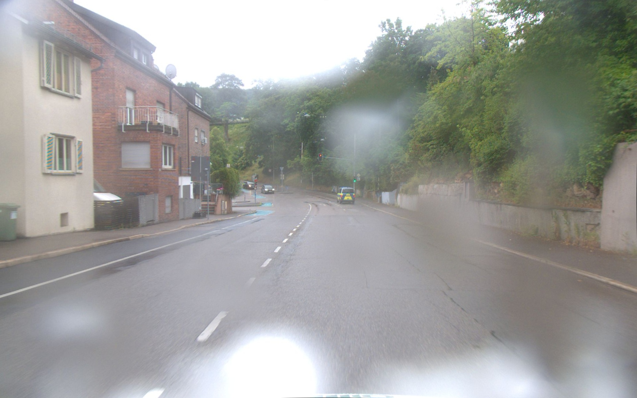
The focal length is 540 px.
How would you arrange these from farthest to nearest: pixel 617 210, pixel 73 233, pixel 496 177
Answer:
1. pixel 496 177
2. pixel 73 233
3. pixel 617 210

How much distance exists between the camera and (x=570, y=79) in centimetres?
1506

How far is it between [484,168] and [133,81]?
19071 mm

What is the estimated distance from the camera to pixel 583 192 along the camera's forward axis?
53.0 feet

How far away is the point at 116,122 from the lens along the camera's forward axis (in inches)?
1069

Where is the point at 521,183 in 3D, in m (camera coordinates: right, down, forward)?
(7.37, -0.44, 19.94)

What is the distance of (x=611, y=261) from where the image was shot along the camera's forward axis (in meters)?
11.9

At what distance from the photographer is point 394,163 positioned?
5739cm

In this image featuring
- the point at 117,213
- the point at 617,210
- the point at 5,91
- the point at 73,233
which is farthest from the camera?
the point at 117,213

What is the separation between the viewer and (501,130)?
25235mm

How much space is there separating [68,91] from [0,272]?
422 inches

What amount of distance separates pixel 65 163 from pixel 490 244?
14.8m

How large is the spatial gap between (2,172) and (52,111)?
269cm

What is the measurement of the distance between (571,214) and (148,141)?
66.6 ft

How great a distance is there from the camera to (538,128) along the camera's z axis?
60.4 feet

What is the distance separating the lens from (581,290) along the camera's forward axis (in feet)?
29.7

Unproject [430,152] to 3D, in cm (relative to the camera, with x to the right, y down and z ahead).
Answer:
(724, -281, 3650)

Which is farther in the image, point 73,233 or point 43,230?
point 73,233

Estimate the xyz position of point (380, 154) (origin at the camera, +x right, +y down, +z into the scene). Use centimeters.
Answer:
(646, -444, 6056)

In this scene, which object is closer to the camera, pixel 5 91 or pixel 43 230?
pixel 5 91

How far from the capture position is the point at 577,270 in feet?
35.9

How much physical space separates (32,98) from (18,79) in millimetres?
692

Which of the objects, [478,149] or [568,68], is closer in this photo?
[568,68]
